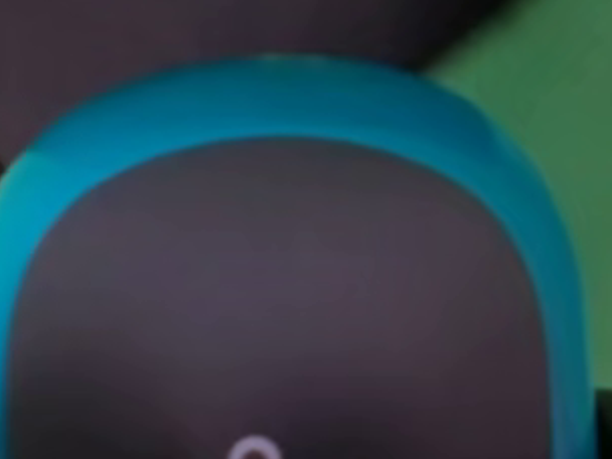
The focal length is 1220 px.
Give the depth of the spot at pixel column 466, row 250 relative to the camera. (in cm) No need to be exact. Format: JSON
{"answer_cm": 9}

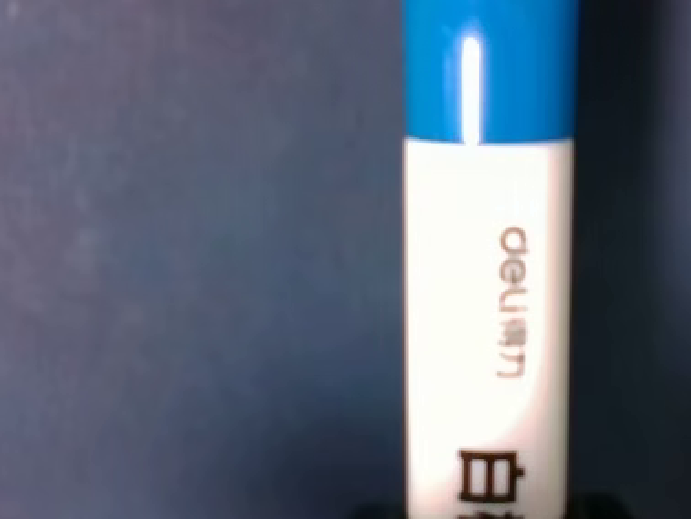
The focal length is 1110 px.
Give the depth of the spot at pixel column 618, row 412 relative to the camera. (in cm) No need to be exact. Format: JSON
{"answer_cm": 15}

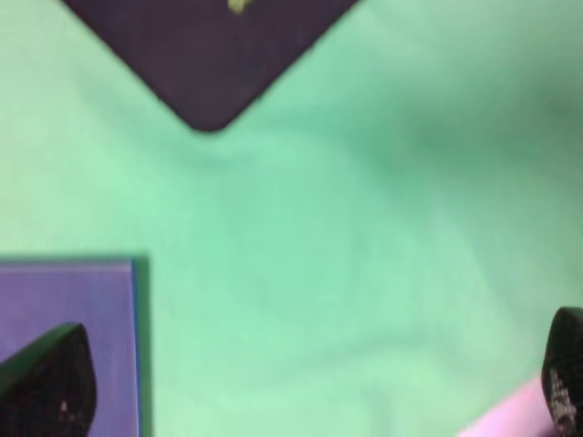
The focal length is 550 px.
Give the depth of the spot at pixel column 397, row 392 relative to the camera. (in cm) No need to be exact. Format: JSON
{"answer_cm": 39}

